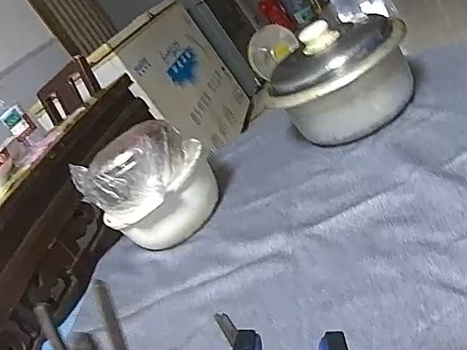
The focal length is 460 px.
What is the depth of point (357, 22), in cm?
56.2
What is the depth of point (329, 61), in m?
0.53
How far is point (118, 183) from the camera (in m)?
0.58
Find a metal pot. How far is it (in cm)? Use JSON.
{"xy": [349, 80], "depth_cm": 51.2}
